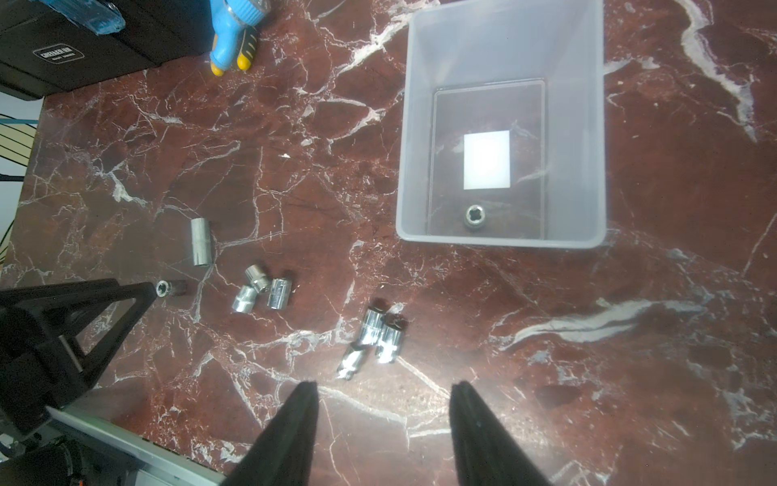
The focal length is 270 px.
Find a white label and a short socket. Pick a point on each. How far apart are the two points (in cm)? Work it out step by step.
White label: pixel (487, 147), depth ≈ 22.9 cm
Short socket: pixel (281, 284), depth ≈ 25.4 cm
Gap across the image ≈ 21.2 cm
Depth gap = 25.4 - 22.9 = 2.5 cm
Straight-line distance = sqrt(gap across the image^2 + depth gap^2) = sqrt(21.2^2 + 2.5^2) = 21.3 cm
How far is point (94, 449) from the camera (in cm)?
29.7
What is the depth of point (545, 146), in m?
0.217
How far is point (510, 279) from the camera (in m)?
0.214
